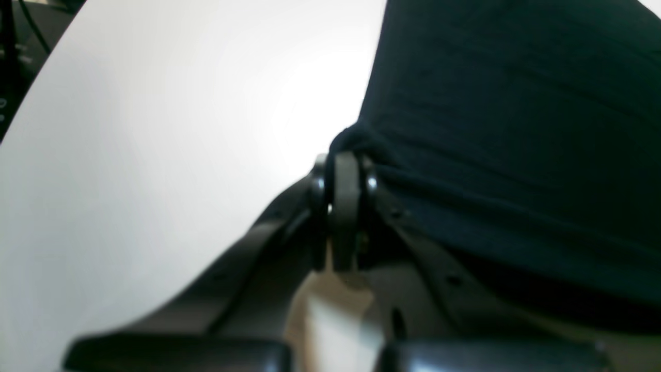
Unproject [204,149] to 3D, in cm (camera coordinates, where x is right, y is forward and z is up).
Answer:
(-9.9, 21.2, 3.0)

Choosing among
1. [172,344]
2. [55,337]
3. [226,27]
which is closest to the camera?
[172,344]

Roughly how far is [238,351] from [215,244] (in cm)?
16.8

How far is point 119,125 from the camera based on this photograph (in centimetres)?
21.2

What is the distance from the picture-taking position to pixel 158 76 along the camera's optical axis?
226mm

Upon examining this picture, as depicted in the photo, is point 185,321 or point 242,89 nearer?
point 185,321

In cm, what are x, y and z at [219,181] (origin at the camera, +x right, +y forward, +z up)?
(-8.5, 20.5, 0.5)

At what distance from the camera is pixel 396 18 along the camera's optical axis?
24.8 centimetres

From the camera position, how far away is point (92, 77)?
22.1cm

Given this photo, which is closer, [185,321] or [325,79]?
[185,321]

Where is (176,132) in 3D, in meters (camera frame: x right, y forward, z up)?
(-0.122, 0.214, 0.043)

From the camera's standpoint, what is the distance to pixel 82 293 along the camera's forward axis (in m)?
0.178

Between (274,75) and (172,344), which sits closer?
(172,344)

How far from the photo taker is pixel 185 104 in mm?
220

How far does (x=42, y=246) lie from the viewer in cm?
18.4

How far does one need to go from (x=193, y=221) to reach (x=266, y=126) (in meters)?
0.088

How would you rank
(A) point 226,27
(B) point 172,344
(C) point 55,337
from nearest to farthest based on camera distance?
(B) point 172,344 → (C) point 55,337 → (A) point 226,27

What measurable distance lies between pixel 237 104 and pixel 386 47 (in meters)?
0.133

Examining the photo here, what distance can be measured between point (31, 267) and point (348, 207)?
0.225 meters

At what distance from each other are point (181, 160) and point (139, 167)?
2.9 cm

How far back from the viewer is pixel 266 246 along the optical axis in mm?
72

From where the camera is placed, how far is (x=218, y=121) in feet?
0.716

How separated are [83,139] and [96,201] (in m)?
0.052
